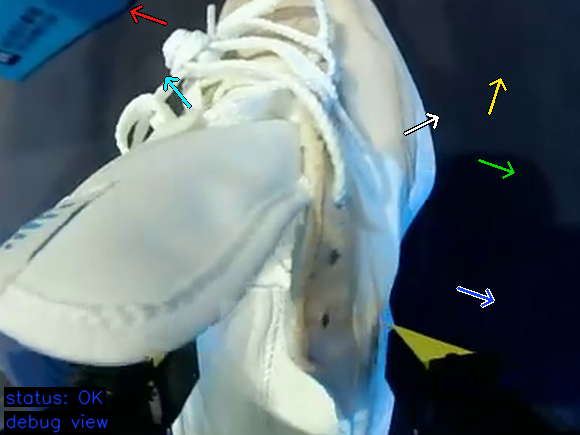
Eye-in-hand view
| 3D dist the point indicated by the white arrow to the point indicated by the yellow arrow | 0.044 metres |
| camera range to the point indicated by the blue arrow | 0.146 metres |
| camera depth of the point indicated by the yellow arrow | 0.141 metres |
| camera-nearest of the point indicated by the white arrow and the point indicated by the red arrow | the point indicated by the white arrow |
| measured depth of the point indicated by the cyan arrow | 0.237 metres |
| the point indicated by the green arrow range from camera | 0.141 metres |
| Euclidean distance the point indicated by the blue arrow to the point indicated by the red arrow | 0.391 metres |
